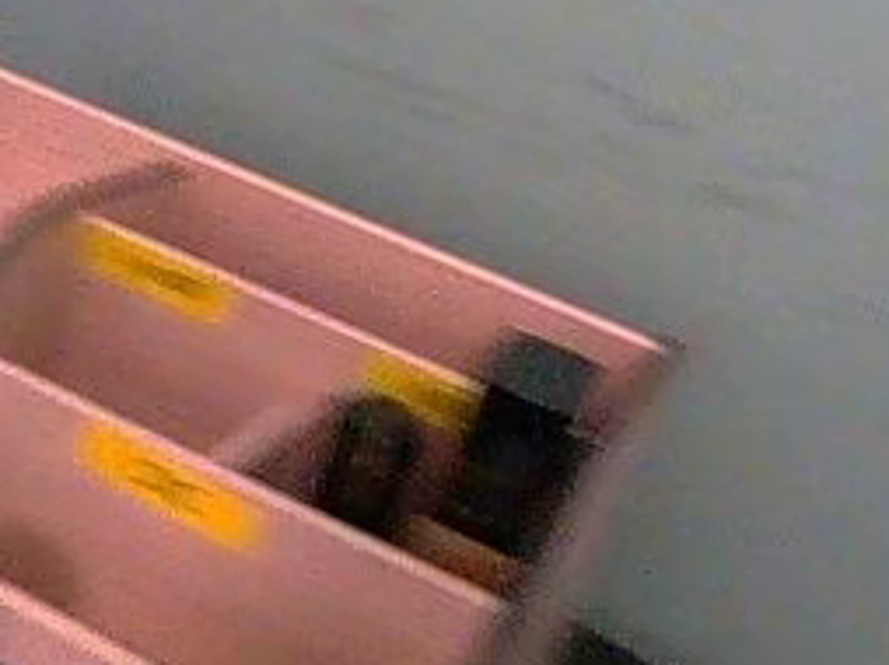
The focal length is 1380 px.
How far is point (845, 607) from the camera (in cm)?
47.2
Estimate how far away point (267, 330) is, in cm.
37.9
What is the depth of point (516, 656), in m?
0.32
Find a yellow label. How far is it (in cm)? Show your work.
Location: (173, 488)
Edges: (82, 438), (257, 533)
Apparent size = sqrt((257 - 82)^2 + (533 - 438)^2) = 199 px
True size: about 5.0 cm
Depth = focal length * true size / apparent size = 1380 * 5.0 / 199 = 34.7 cm
